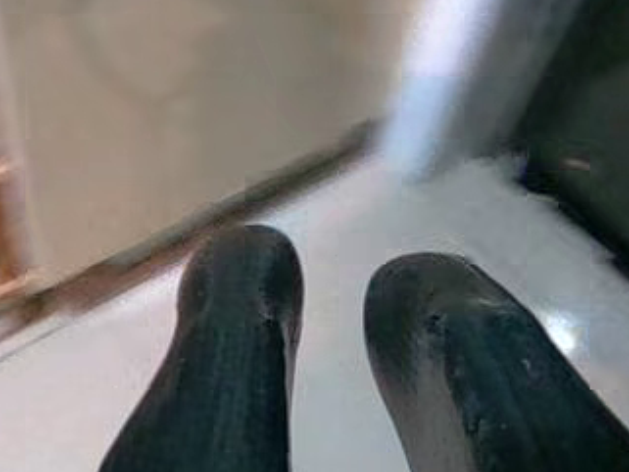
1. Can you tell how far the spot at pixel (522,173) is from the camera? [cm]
Roughly 113.8cm from the viewpoint.
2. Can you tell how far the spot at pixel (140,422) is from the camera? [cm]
Roughly 6.9cm from the viewpoint.
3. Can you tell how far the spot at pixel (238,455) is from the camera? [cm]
Roughly 6.3cm from the viewpoint.
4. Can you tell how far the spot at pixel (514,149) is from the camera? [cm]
Roughly 114.5cm from the viewpoint.
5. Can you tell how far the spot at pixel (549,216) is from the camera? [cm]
Roughly 109.2cm from the viewpoint.
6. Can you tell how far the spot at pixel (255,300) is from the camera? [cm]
Roughly 8.5cm from the viewpoint.
